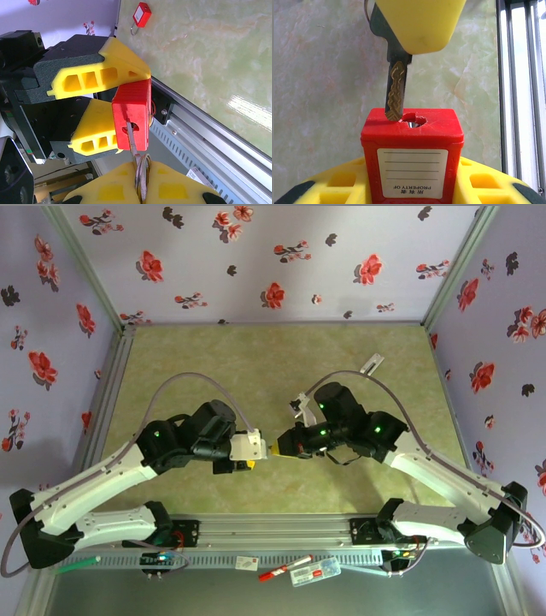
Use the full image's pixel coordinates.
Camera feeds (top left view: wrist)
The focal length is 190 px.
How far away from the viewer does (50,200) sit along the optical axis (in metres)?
2.997

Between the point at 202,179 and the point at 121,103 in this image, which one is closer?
the point at 121,103

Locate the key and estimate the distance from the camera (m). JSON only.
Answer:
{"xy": [133, 139], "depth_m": 0.096}

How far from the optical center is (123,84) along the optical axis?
0.122 metres

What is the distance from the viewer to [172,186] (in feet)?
0.229

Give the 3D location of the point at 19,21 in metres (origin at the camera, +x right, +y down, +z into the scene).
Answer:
(-0.342, -0.236, 0.543)

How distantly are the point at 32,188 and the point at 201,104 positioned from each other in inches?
12.20

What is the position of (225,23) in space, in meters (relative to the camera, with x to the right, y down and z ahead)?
(0.145, -0.126, 0.295)

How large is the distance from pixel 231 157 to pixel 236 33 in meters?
0.204

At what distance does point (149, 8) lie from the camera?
450 mm

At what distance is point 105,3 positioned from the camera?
0.638 metres

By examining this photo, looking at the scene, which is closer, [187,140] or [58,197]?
[187,140]

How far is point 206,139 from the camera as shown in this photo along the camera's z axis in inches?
14.25

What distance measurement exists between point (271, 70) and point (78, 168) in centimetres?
376.2

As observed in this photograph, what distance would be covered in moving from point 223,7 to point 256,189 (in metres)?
0.292

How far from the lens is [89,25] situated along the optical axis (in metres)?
0.648

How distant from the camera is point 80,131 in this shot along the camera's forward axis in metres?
0.141

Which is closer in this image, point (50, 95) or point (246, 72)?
point (50, 95)
